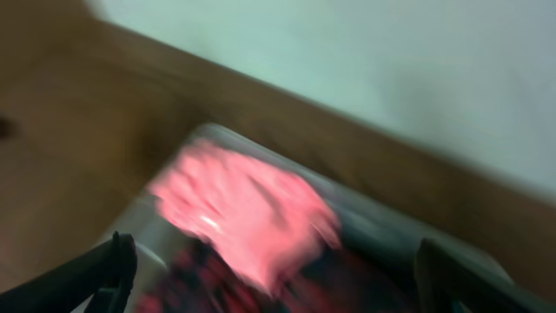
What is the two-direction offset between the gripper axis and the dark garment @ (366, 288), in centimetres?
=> 10 centimetres to the right, then 19 centimetres down
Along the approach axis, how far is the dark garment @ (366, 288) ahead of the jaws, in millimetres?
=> 148 millimetres
